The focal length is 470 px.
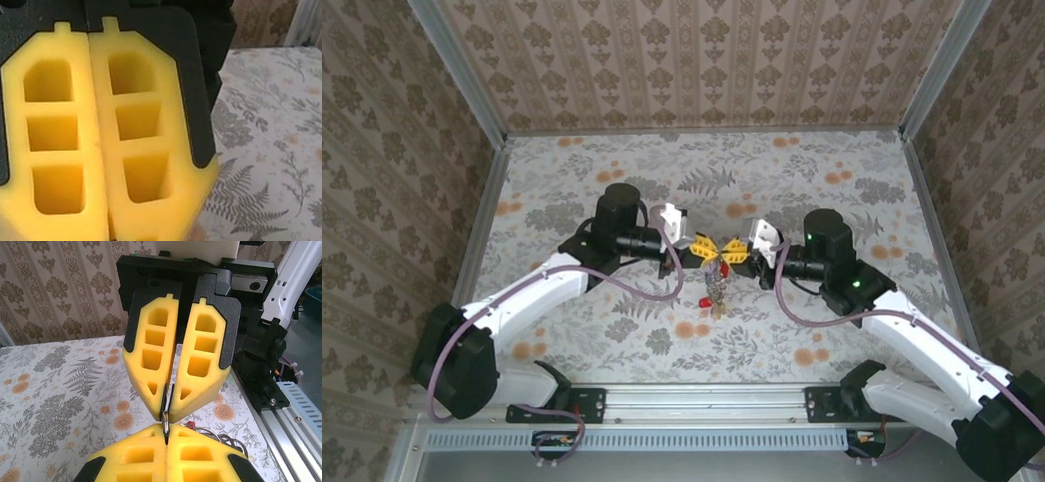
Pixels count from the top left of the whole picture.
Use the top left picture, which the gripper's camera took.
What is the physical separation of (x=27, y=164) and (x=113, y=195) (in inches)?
0.74

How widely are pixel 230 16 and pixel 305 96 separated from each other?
57.5 cm

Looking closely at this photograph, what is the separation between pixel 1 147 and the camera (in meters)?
0.094

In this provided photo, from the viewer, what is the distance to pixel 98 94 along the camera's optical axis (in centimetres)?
10.3

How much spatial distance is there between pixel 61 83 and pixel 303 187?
467 millimetres

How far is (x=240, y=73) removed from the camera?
72.5cm

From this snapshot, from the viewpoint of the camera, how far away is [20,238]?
0.297 feet

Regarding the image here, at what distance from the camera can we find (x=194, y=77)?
111 mm

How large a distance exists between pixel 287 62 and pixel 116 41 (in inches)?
27.83

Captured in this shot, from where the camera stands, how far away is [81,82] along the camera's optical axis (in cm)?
10.3

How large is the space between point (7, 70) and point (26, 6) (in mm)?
19

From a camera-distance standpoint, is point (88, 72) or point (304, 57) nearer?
point (88, 72)

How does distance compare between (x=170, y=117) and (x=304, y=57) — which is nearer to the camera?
(x=170, y=117)

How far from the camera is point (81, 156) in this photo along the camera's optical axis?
9.7 cm

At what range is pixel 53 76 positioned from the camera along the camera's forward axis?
10.6 cm

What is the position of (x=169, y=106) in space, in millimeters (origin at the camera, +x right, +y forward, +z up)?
(2, 106, 3)

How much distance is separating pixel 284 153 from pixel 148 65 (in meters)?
0.493

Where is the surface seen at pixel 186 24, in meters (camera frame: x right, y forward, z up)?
(0.006, 0.116, 0.022)

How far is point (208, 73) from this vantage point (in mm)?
163

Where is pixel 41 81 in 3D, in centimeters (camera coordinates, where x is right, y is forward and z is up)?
(-2.7, 10.5, 0.9)
